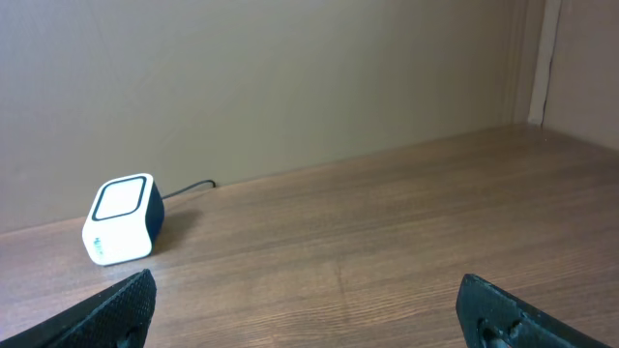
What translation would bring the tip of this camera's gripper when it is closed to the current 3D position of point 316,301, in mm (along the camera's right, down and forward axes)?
(11, 99, 231)

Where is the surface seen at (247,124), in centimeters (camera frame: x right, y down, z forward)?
(-11.1, -9.1, 58.6)

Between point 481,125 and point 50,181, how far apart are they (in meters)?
0.852

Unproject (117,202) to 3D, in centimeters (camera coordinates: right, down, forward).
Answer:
(-28.4, 4.5, 46.8)

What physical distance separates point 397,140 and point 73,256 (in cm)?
60.4

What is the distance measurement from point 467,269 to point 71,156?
663 mm

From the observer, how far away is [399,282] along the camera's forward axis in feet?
1.073

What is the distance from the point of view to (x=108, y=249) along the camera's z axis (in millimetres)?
442

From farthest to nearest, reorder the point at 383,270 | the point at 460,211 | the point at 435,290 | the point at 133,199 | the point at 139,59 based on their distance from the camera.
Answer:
1. the point at 139,59
2. the point at 133,199
3. the point at 460,211
4. the point at 383,270
5. the point at 435,290

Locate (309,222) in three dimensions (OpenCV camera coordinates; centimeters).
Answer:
(0.3, 7.3, 45.8)

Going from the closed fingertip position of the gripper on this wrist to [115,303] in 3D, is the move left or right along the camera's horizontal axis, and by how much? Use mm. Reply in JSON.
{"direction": "left", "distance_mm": 46}

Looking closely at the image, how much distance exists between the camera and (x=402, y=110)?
2.002ft

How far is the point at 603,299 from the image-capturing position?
27.1 cm

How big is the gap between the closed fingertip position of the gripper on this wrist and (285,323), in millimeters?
242

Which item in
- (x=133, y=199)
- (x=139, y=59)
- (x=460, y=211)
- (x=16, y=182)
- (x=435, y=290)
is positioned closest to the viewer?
(x=435, y=290)

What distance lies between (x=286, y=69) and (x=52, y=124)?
42.2 centimetres

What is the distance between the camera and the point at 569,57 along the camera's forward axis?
1.816 feet

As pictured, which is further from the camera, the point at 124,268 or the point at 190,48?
the point at 190,48

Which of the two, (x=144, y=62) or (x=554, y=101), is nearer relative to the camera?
(x=144, y=62)

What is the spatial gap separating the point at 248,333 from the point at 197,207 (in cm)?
31.2

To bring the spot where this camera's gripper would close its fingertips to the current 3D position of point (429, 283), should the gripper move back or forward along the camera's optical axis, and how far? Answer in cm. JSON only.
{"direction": "forward", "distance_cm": 22.4}

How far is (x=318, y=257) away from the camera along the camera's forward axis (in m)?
0.386

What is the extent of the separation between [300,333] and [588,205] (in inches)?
14.98

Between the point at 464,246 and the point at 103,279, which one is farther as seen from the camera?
the point at 103,279

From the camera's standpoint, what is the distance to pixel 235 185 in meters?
0.624

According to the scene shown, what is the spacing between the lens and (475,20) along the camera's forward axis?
1.828ft

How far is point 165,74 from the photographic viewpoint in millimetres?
533
